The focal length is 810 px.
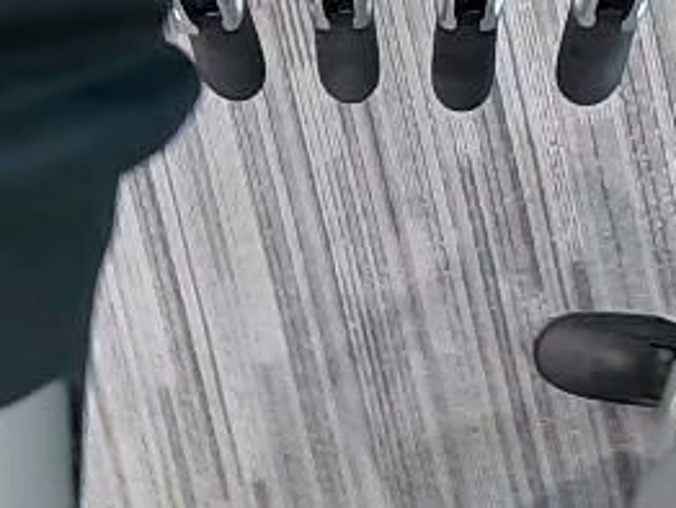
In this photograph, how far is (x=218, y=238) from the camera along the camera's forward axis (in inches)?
28.66

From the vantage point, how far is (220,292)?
733 mm

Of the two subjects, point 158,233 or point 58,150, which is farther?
point 158,233

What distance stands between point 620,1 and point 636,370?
494 millimetres

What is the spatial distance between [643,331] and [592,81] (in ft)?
1.556

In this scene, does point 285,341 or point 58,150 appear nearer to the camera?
point 58,150

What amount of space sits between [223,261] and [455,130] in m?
0.234

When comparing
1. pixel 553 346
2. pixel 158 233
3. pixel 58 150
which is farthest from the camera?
pixel 158 233

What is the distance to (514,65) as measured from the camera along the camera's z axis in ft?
2.137

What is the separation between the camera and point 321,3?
16.9 centimetres

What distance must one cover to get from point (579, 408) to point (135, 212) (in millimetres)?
426

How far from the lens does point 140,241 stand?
751 mm

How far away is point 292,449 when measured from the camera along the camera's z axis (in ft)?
2.397

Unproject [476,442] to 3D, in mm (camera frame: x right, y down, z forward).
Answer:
(119, 163, 687)

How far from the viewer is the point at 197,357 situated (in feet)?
2.448

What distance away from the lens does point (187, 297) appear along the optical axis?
74.2 cm

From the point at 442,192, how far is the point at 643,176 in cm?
16.3

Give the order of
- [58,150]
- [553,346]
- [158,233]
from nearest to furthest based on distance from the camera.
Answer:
[58,150], [553,346], [158,233]

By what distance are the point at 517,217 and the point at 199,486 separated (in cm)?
38.1

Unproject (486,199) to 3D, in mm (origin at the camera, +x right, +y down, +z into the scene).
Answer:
(123, -45, 666)

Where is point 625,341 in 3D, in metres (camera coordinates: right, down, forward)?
(0.222, 0.068, 0.611)

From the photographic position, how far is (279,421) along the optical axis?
731mm

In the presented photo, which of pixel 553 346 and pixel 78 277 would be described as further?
pixel 553 346
